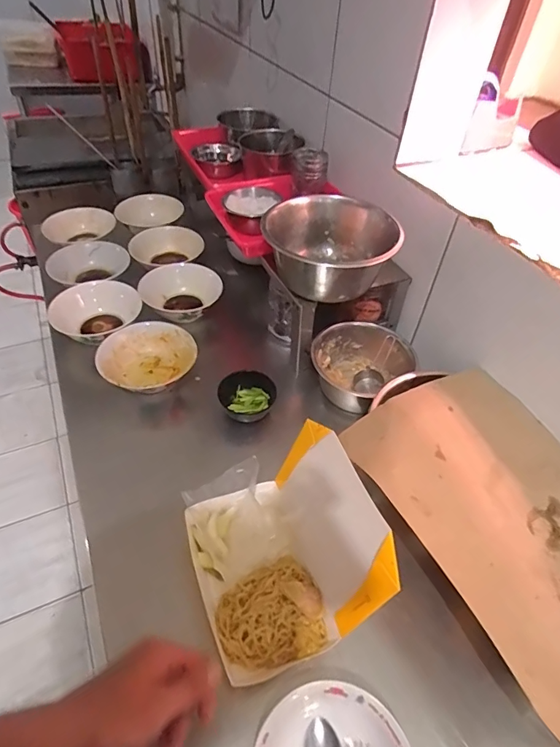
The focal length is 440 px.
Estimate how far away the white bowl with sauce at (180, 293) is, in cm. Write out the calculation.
Opposite edges: (137, 290), (223, 290)
Real span ≈ 17.1 cm
Span in the image = 223 − 137 = 86 px
Distance from the camera = focal length × real span ÷ span in the image = 440 × 17.1 ÷ 86 = 87.5 cm
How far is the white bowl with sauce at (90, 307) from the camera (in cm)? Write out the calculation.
Opposite edges: (47, 312), (141, 312)
Real span ≈ 17.6 cm
Span in the image = 141 − 47 = 94 px
Distance from the camera = focal length × real span ÷ span in the image = 440 × 17.6 ÷ 94 = 82.4 cm
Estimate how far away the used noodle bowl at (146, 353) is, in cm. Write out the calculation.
Opposite edges: (94, 357), (197, 357)
Real span ≈ 17.5 cm
Span in the image = 197 − 94 = 103 px
Distance from the camera = focal length × real span ÷ span in the image = 440 × 17.5 ÷ 103 = 74.8 cm
